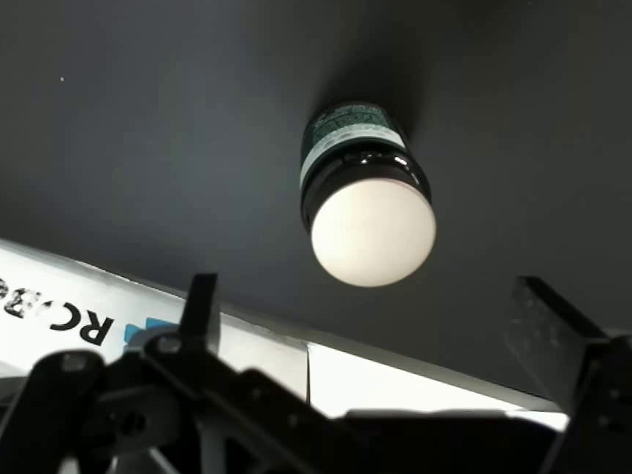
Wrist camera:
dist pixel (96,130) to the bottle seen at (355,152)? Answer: Roughly 18.3 centimeters.
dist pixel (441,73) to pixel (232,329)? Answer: Roughly 23.2 centimeters.
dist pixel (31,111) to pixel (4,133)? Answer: Roughly 2.6 centimeters.
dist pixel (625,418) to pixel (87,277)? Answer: Roughly 37.0 centimeters.
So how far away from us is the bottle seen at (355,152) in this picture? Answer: Roughly 25.1 centimeters.
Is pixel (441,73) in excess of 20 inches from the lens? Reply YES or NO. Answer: NO.
